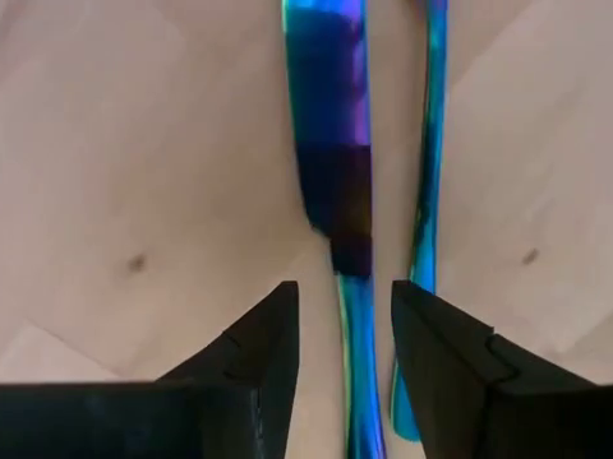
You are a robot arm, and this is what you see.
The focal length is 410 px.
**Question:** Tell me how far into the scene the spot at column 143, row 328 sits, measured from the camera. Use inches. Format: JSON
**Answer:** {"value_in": 5.1}

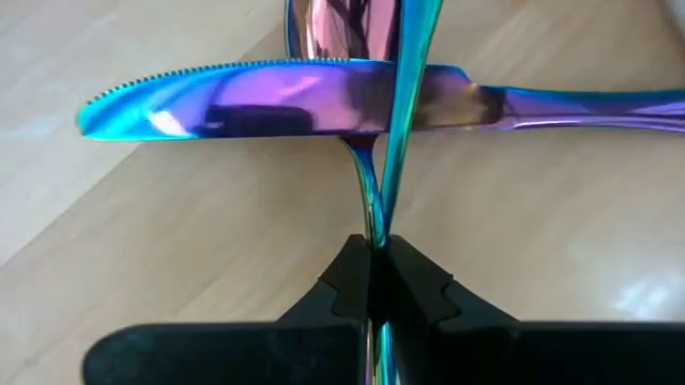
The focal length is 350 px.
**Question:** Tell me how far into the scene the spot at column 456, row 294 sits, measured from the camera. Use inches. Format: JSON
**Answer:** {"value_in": 2.7}

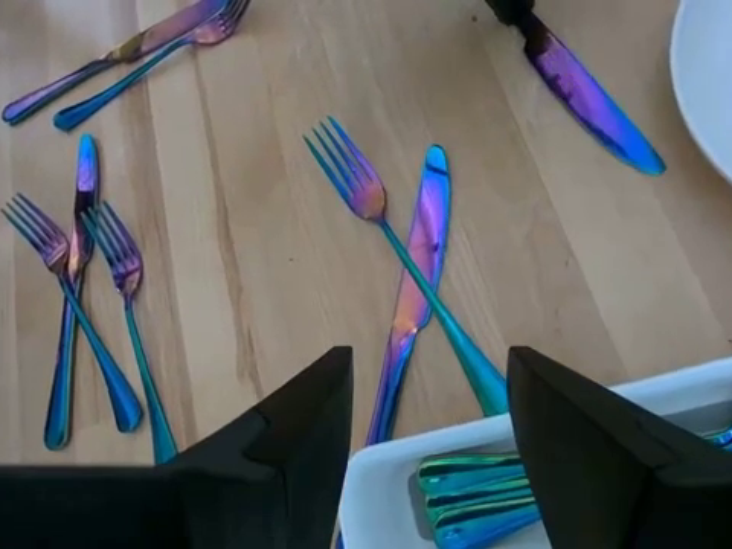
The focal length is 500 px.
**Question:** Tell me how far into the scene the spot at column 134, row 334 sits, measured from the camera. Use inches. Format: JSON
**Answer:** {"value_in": 13.0}

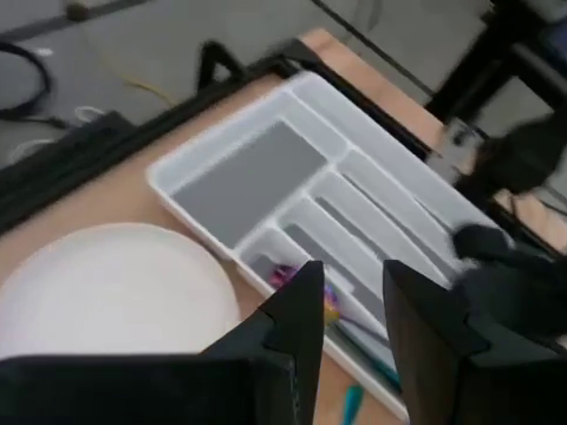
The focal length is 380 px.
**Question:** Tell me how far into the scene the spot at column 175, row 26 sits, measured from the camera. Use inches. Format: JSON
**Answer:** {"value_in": 77.6}

